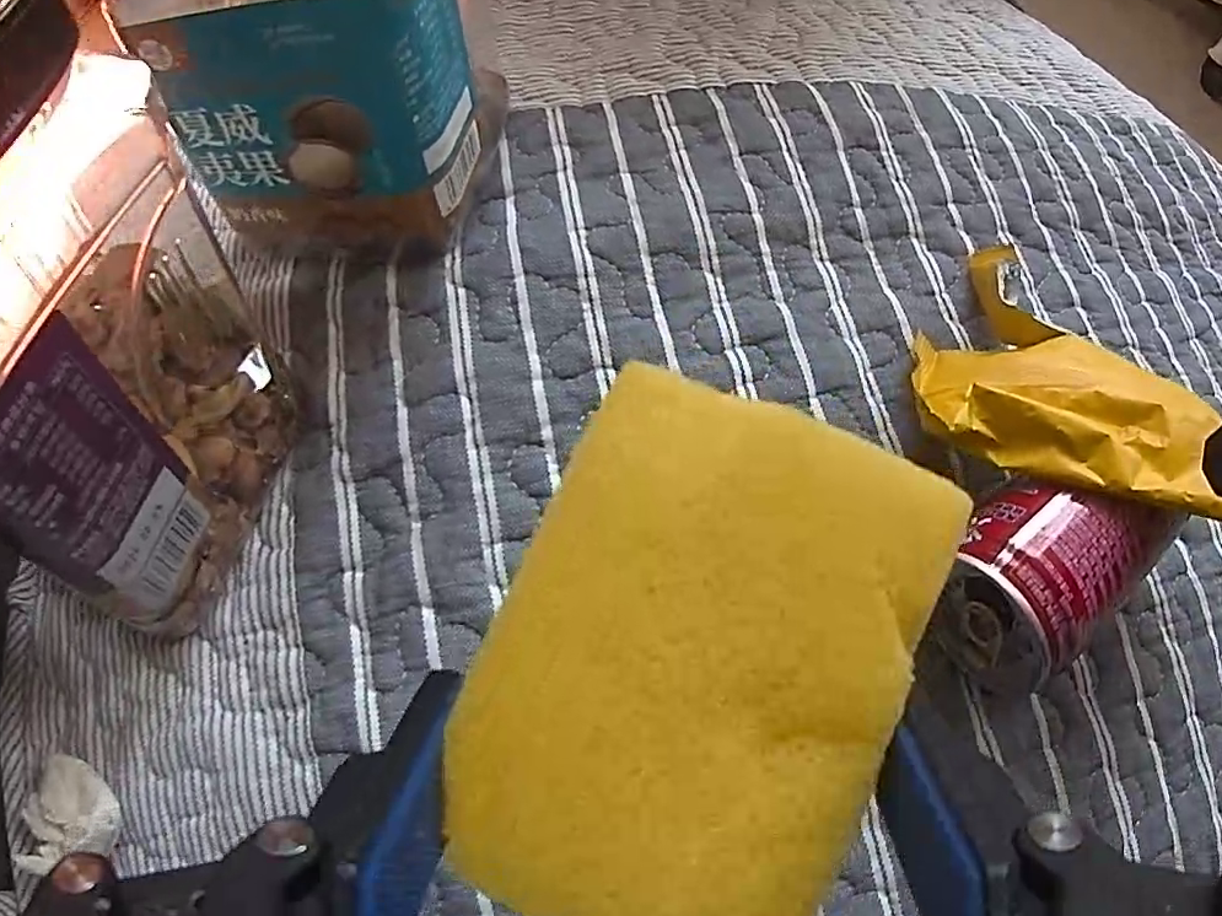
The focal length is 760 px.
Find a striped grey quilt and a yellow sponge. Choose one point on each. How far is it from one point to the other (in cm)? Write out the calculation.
Striped grey quilt: pixel (762, 241), depth: about 26.0 cm
Yellow sponge: pixel (699, 683), depth: about 9.5 cm
Offset across the image: about 12.1 cm
Depth offset = 26.0 - 9.5 = 16.5 cm
Total distance = sqrt(offset across the image^2 + depth offset^2) = sqrt(12.1^2 + 16.5^2) = 20.5 cm
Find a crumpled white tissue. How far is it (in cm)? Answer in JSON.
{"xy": [66, 806], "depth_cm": 15.4}
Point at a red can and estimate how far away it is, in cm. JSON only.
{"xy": [1054, 570], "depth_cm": 17.7}
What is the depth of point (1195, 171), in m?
0.315
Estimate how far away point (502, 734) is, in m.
0.094
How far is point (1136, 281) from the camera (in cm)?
28.3
